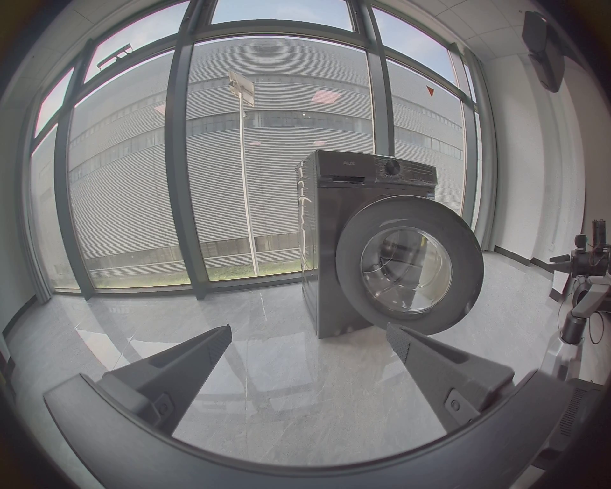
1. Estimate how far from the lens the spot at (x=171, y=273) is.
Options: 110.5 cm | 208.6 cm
110.5 cm
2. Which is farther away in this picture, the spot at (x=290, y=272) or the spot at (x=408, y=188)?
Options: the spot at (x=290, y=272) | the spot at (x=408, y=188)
the spot at (x=290, y=272)
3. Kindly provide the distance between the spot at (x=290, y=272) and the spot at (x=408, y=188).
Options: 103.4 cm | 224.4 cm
103.4 cm
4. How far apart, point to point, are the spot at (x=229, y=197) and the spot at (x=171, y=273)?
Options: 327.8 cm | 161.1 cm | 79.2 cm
79.2 cm
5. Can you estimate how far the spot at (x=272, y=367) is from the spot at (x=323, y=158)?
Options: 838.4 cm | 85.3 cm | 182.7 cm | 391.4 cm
85.3 cm
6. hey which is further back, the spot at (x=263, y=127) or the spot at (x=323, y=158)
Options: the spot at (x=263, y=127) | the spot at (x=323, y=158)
the spot at (x=263, y=127)
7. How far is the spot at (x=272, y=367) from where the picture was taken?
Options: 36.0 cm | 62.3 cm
62.3 cm
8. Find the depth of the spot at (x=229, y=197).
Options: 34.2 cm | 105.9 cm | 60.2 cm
105.9 cm
